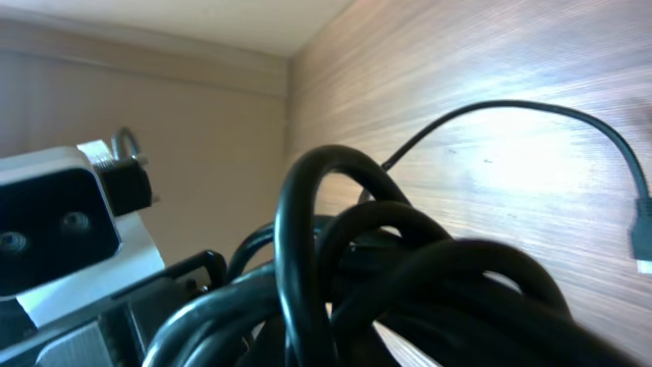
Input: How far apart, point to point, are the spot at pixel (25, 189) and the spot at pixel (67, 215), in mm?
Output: 15
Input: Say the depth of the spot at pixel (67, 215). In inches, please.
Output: 4.7
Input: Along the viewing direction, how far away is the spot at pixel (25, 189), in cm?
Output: 10.9
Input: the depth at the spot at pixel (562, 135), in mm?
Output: 277
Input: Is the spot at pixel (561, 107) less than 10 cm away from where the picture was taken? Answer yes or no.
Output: No
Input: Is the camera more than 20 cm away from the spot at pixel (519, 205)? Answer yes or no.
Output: Yes
